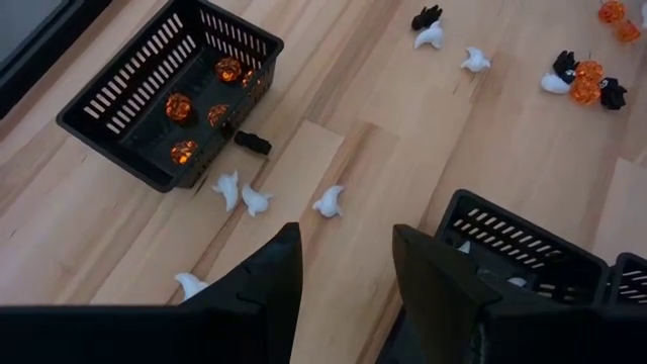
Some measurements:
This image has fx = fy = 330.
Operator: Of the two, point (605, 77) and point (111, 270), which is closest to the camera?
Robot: Point (111, 270).
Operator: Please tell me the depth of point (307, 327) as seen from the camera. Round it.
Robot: About 10 in.
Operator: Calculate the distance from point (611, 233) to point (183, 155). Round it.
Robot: About 15 in.
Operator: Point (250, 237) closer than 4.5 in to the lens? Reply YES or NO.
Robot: NO.
